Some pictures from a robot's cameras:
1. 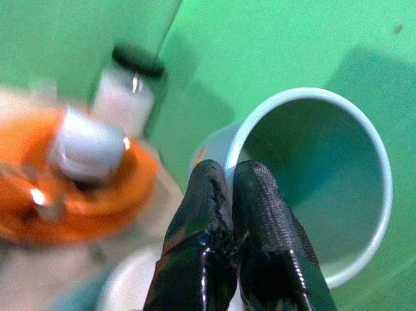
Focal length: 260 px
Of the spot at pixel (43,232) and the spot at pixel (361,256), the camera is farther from the spot at pixel (43,232).
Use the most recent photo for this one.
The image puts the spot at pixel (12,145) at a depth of 29.0 cm.
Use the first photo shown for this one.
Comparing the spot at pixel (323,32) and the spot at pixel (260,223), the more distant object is the spot at pixel (323,32).
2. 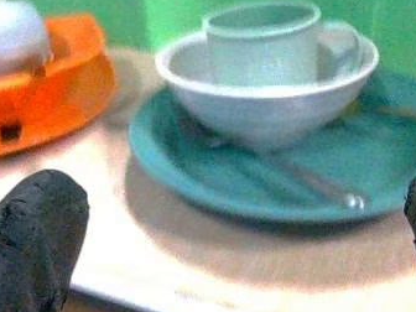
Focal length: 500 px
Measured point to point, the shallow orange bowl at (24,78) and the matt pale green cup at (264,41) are 16.8 cm apart.
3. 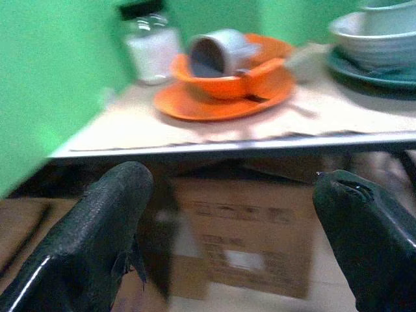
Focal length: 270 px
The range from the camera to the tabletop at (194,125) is 37.0 cm.
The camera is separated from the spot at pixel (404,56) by 32.3 cm.
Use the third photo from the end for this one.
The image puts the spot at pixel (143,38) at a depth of 48.7 cm.
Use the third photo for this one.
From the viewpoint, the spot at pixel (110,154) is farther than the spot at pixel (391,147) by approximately 9.1 cm.
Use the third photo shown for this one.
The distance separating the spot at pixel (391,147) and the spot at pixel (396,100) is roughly 8.4 cm.
